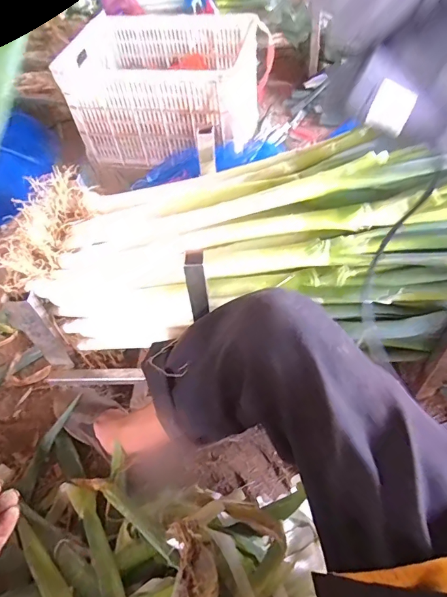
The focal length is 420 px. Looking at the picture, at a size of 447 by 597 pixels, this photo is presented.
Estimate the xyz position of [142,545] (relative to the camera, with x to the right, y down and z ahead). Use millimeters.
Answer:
(-119, 364, 613)

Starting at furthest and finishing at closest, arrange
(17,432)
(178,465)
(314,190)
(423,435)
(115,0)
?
1. (115,0)
2. (17,432)
3. (178,465)
4. (314,190)
5. (423,435)

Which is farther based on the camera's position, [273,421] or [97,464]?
[97,464]

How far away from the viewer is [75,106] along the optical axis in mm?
1256

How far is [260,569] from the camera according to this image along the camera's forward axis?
55.9 centimetres

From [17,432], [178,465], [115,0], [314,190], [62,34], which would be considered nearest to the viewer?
[314,190]

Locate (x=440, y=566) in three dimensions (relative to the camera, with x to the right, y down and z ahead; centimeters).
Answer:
(18.8, 23.2, 35.8)

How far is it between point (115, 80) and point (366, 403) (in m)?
1.138

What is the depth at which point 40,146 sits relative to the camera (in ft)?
4.307

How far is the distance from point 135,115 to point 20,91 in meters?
0.655

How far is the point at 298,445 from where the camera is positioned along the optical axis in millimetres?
434

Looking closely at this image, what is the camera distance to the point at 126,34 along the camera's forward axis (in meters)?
1.406

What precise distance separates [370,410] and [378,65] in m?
0.303

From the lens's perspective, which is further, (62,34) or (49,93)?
(62,34)

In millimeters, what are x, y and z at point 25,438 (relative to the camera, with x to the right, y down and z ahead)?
(-401, 283, 845)

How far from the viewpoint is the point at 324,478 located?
0.422 metres

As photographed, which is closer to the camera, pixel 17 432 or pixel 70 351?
pixel 70 351

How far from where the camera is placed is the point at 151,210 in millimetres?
644

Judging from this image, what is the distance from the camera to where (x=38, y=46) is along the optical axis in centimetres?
186.4

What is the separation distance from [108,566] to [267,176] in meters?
0.614

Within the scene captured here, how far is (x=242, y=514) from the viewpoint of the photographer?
61.5 centimetres

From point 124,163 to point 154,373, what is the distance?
0.975 metres

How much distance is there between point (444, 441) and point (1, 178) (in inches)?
51.05
